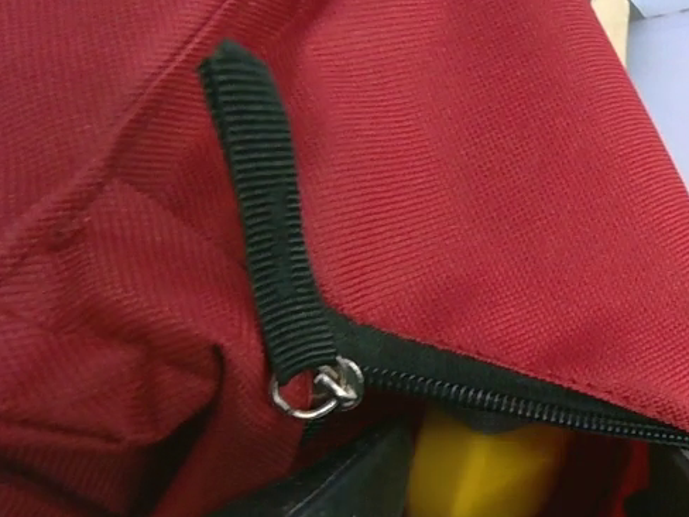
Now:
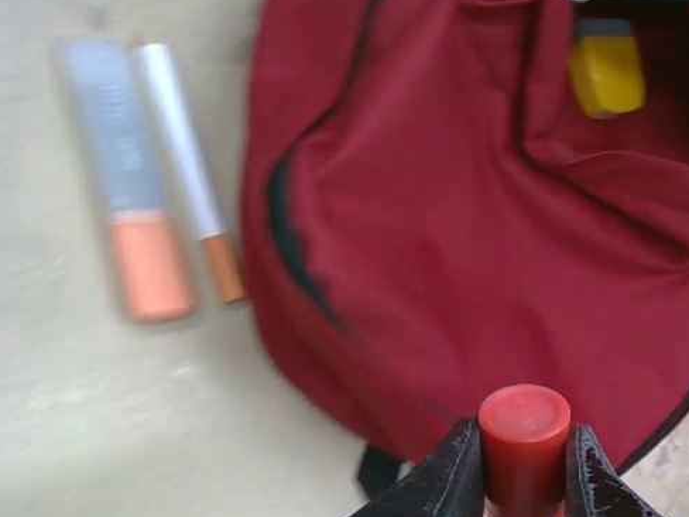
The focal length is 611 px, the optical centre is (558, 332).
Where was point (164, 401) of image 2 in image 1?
out of view
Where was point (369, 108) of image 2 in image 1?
out of view
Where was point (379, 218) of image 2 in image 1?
out of view
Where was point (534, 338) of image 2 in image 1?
out of view
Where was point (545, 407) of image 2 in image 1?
moved
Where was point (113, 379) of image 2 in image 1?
out of view
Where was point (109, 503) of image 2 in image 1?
out of view
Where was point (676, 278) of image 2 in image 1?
out of view
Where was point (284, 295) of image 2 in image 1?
out of view
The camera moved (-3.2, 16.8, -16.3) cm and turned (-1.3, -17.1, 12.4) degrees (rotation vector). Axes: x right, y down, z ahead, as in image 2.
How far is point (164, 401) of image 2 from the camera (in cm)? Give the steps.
Match in image 1: out of view, so can't triangulate
Depth ~ 26.3 cm
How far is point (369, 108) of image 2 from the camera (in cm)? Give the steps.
Match in image 1: out of view, so can't triangulate
Depth ~ 25.7 cm
